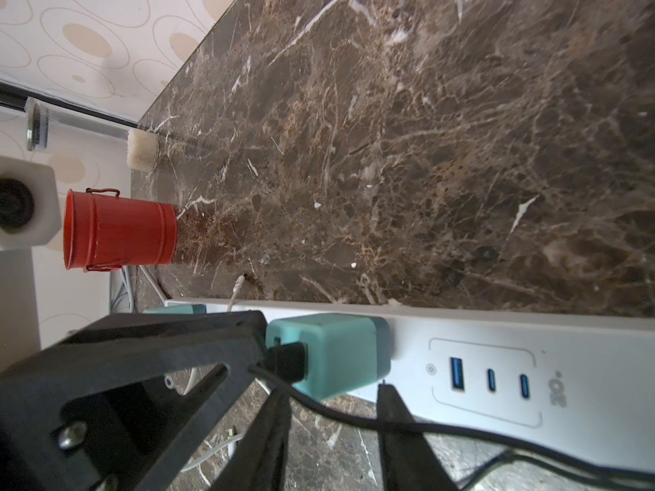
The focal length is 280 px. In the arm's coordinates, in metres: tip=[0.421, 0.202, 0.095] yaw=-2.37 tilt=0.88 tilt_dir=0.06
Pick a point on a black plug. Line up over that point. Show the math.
Black plug: at (287, 361)
Where the gripper would land: (404, 362)
Error right in the picture ≈ -0.020 m
Error up in the picture ≈ 0.010 m
Picture right, in the arm's axes = (cos(yaw), sin(yaw)) = (cos(-2.37), sin(-2.37)) = (-0.717, -0.697)
Picture up, in the arm's axes = (-sin(yaw), cos(yaw)) = (0.697, -0.717)
Move = error right · picture right + error up · picture up = -0.020 · (-0.717, -0.697) + 0.010 · (0.697, -0.717) = (0.021, 0.007) m
Target = tip + move = (0.421, 0.202) + (0.021, 0.007) = (0.442, 0.209) m
Length of the move = √(0.021² + 0.007²) = 0.022 m
Already lined up (within 0.02 m)? 0.022 ≥ 0.02, so no
